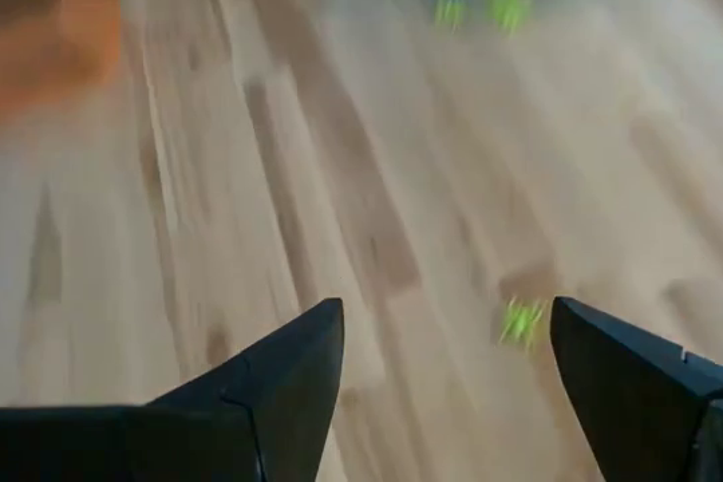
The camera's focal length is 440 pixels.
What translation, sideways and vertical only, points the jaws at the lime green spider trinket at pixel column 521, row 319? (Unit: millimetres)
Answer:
right 59, then down 89
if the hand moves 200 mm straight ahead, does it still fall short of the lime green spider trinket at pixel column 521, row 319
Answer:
no
